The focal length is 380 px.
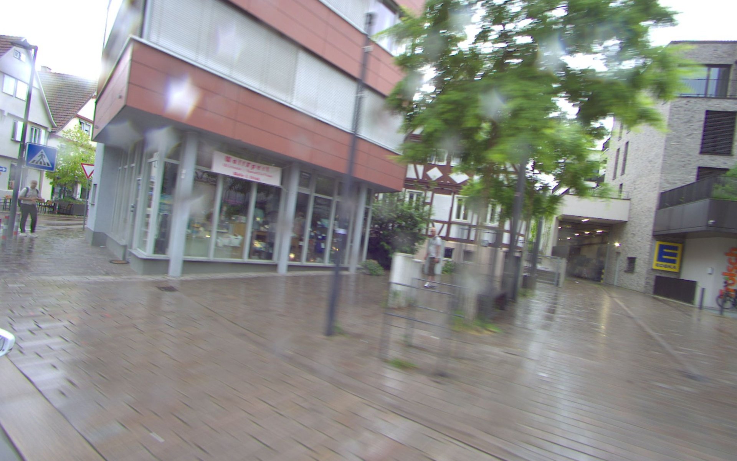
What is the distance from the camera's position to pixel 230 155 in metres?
10.7

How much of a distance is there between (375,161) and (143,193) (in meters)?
6.83

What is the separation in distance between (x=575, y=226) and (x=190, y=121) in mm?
34449

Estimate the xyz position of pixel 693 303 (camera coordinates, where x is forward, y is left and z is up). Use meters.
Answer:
(17.58, -15.02, -2.80)

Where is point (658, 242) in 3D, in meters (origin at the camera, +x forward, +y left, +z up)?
(21.64, -16.50, -0.13)

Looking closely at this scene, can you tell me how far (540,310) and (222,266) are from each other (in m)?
8.36

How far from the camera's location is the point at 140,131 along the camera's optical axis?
9520 mm

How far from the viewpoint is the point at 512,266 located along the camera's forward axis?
1034 centimetres

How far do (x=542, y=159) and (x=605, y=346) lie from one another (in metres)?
3.90

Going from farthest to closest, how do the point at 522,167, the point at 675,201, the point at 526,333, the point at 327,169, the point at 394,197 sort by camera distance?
the point at 675,201, the point at 394,197, the point at 327,169, the point at 526,333, the point at 522,167

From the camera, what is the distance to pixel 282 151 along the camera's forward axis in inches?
388

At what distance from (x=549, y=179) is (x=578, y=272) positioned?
24.4 meters

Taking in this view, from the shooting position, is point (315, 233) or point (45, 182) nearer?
point (315, 233)

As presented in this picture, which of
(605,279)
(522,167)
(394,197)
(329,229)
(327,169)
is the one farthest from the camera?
(605,279)

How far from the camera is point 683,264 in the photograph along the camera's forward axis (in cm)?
2134

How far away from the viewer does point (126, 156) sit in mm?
12040

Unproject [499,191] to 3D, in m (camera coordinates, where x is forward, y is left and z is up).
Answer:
(13.70, -4.66, 1.72)

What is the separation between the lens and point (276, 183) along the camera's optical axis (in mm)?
10517

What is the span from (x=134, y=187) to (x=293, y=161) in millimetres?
4281

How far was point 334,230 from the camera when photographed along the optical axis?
13.2m

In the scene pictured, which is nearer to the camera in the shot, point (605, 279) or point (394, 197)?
point (394, 197)

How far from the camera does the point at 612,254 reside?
28321 millimetres
